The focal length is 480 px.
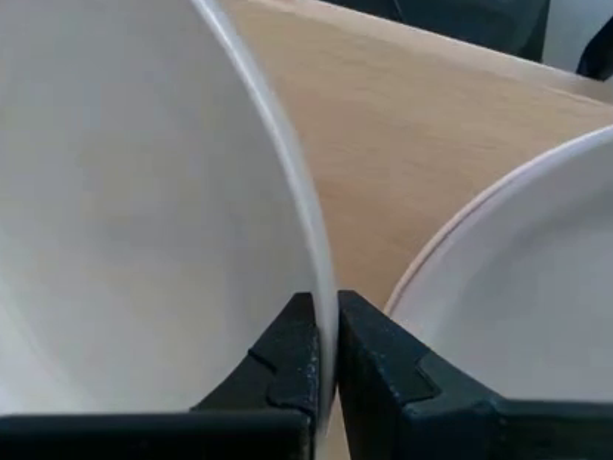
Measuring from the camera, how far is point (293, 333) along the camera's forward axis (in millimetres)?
81

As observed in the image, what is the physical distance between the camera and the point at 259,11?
0.166 meters

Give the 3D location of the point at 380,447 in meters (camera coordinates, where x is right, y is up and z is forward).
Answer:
(0.011, -0.031, 0.069)

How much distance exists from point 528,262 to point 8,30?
0.160 m

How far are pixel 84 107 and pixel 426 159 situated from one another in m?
0.104

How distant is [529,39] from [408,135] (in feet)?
1.746

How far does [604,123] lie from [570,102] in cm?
1.1

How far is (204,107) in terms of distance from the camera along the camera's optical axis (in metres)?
0.115

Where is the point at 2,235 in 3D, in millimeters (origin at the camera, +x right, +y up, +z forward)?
(-105, -2, 159)

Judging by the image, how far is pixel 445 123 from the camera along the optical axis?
0.150m

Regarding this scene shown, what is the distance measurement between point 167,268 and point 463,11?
59.5 centimetres

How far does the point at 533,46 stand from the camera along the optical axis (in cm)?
59.3

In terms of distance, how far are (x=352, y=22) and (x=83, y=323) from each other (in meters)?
0.233

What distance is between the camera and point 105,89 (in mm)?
130

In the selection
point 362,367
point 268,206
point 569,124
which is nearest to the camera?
point 362,367

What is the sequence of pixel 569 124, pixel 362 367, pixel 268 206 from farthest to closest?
pixel 569 124 → pixel 268 206 → pixel 362 367

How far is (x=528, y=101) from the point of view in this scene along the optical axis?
0.470 feet

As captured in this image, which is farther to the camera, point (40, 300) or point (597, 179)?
point (40, 300)

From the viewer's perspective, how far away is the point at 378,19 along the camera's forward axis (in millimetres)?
292

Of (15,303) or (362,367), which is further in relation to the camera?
(15,303)

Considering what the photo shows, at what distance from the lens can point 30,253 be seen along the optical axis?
0.157 m

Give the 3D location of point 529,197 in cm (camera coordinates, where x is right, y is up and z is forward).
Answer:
(5.4, 0.8, 11.9)
